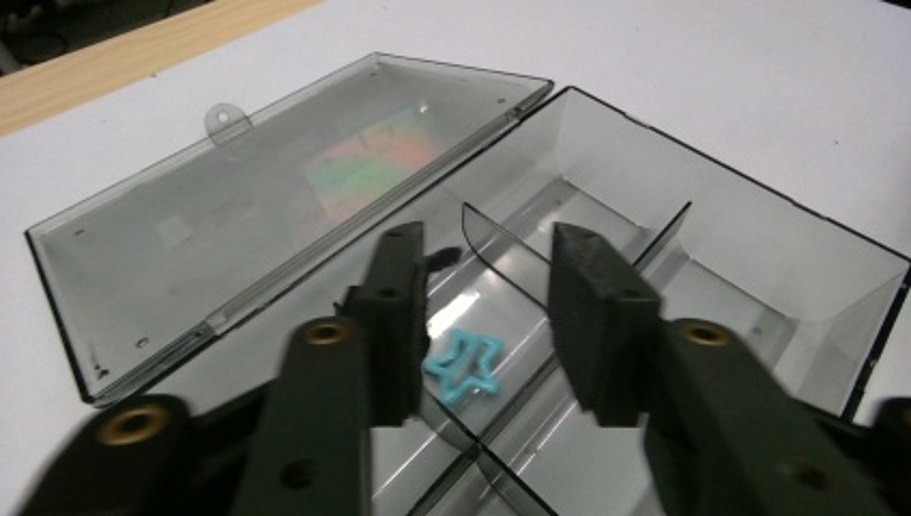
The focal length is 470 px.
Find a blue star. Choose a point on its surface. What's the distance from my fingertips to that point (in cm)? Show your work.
Where the fingertips would meet: pixel (495, 289), depth: about 11.4 cm
Blue star: pixel (460, 368), depth: about 15.5 cm
Ahead = object depth - fingertip depth = 15.5 - 11.4 = 4.1 cm
Right of the fingertips: about -0.8 cm
Down from the fingertips: about 2.9 cm
Total distance = sqrt(ahead^2 + right^2 + down^2) = sqrt(4.1^2 + (-0.8)^2 + 2.9^2) = 5.1 cm
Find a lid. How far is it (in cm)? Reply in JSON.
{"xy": [168, 256], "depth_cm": 18.4}
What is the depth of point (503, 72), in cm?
26.4
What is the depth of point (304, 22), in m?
0.290
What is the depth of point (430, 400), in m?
0.132
